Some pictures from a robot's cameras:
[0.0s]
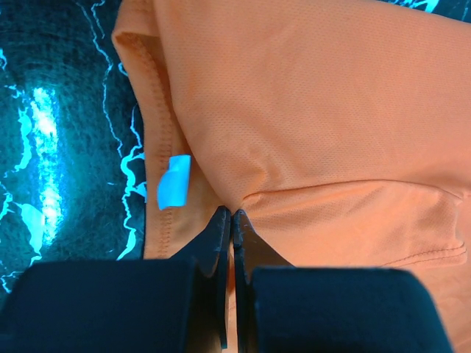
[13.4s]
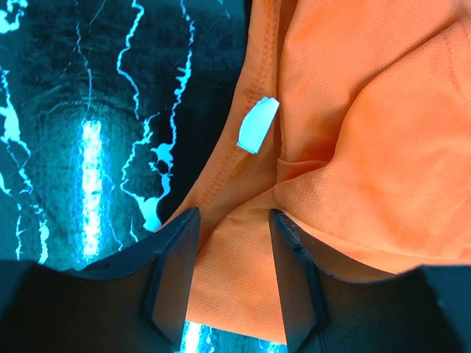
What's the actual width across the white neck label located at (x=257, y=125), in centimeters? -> 1.2 cm
